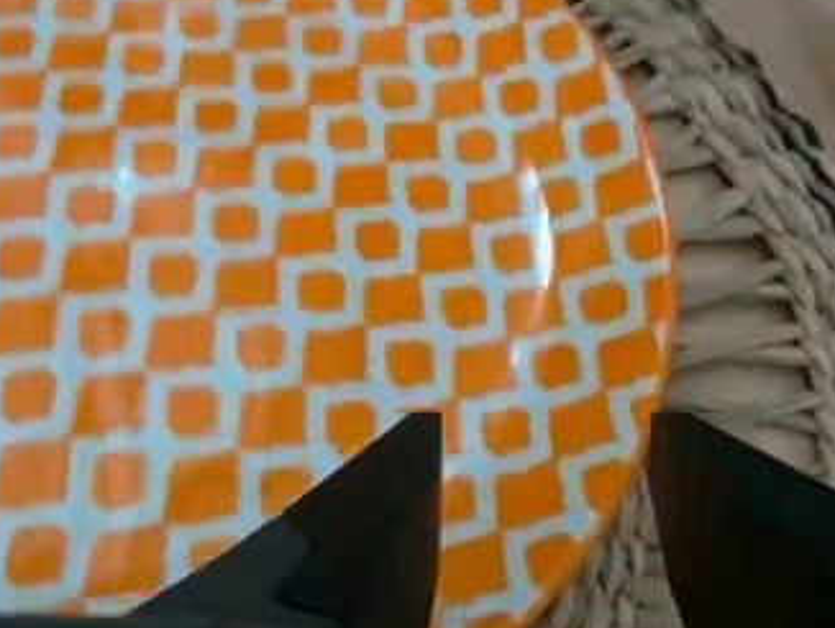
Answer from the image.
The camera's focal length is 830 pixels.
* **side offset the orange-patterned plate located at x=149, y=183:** left 0.078 meters
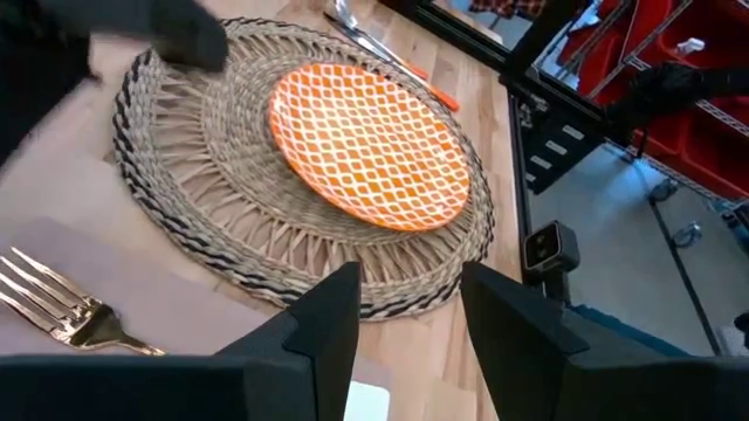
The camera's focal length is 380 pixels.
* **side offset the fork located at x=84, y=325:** left 0.169 meters
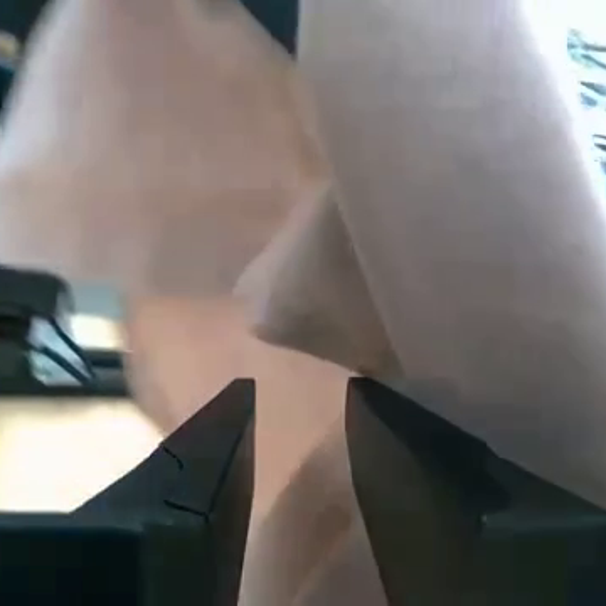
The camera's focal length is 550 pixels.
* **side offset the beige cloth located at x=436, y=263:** right 0.018 meters
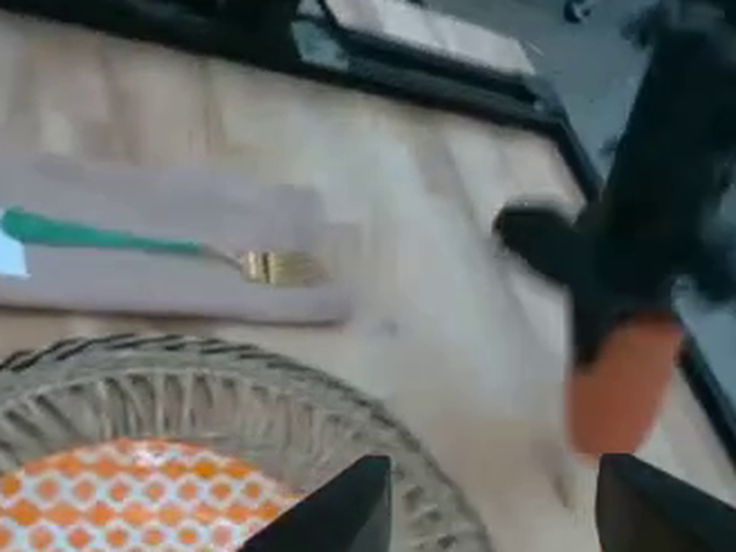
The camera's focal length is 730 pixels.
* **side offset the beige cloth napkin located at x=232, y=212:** left 0.146 meters
